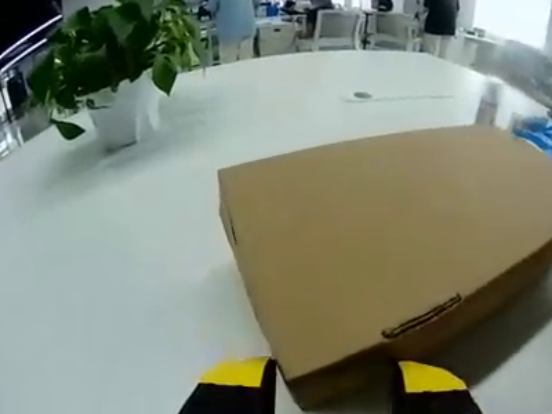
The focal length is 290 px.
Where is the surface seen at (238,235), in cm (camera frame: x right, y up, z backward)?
(-2.0, -1.4, -15.0)

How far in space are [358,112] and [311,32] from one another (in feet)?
7.770

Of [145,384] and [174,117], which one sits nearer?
[145,384]

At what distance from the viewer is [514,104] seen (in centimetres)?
58.3

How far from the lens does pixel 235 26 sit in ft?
7.612

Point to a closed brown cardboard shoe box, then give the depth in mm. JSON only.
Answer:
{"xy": [405, 233], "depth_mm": 135}

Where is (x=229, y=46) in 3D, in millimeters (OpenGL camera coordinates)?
(-505, 1519, -2456)

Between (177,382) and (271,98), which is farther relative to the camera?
(271,98)

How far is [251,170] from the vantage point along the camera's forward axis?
199 mm

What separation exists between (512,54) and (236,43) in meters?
3.724

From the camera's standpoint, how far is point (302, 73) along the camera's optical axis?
2.443 ft

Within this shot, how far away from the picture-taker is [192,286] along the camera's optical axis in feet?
0.802

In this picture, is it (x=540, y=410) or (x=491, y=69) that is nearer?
(x=540, y=410)

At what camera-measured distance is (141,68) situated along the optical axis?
428 mm

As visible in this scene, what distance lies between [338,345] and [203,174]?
325 mm

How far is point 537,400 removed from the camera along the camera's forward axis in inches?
4.32

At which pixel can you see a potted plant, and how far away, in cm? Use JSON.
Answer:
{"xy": [115, 75], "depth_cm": 38.7}

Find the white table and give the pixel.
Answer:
(60,282)

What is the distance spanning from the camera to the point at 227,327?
0.210 meters

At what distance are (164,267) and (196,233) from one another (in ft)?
0.162
